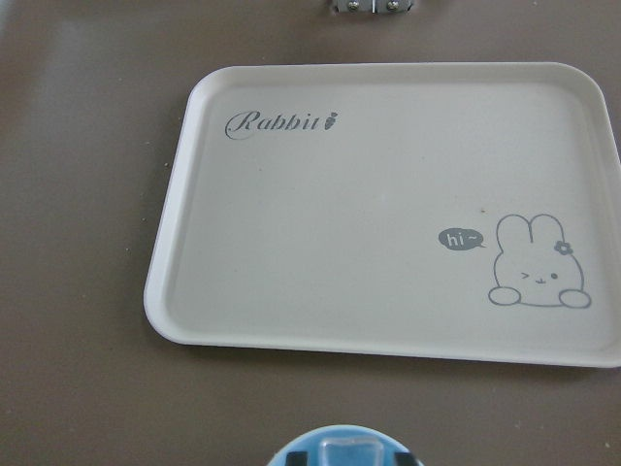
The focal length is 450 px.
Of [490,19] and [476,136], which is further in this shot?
[490,19]

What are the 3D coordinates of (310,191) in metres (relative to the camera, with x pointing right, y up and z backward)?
(-0.001, 0.029, -0.322)

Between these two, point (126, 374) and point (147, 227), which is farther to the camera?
point (147, 227)

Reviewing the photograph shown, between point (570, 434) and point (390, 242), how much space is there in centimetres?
14.8

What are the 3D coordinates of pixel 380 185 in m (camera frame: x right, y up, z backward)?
(0.049, 0.032, -0.318)

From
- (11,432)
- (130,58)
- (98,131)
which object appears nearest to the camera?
(11,432)

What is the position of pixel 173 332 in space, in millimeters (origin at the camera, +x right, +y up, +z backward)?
(-87, -64, -283)

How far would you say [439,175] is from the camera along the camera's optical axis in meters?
0.32

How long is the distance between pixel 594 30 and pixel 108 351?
0.44m

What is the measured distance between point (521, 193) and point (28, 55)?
0.43 m

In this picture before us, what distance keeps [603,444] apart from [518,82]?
9.85 inches

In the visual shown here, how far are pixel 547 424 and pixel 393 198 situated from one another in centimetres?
16.3

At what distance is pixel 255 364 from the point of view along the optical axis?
276 millimetres

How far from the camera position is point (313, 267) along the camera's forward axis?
0.30m

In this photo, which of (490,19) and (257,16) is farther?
(257,16)

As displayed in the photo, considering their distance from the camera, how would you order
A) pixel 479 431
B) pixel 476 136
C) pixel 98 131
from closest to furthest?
pixel 479 431
pixel 476 136
pixel 98 131

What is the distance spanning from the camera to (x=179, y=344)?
0.28m

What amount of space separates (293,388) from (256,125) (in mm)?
197

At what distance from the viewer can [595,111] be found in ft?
1.04

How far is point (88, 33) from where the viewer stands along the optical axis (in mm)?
412

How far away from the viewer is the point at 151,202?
1.086 feet

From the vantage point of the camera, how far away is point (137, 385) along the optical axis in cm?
27.7

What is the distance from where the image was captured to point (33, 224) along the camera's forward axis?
0.33m
